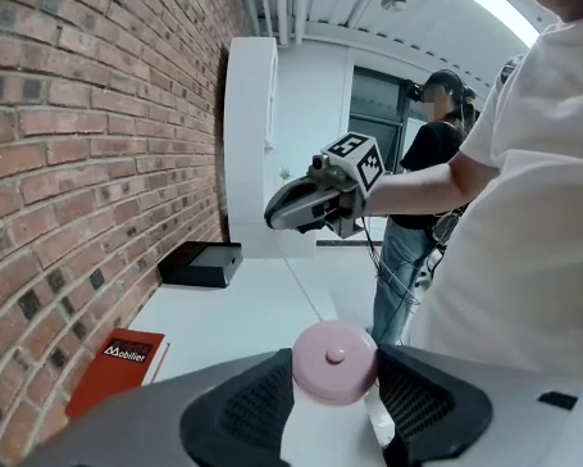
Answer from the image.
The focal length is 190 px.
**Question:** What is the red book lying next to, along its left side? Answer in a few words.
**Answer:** A brick wall

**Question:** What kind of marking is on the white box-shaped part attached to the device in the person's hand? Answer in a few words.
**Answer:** Black-and-white square marker patterns

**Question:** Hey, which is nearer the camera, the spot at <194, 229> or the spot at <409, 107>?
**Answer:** spot at <194, 229>

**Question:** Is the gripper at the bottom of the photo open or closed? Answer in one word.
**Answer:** Closed

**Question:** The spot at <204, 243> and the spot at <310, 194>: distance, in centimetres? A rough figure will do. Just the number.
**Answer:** 68

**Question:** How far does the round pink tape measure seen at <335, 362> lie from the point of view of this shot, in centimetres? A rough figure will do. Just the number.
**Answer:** 9

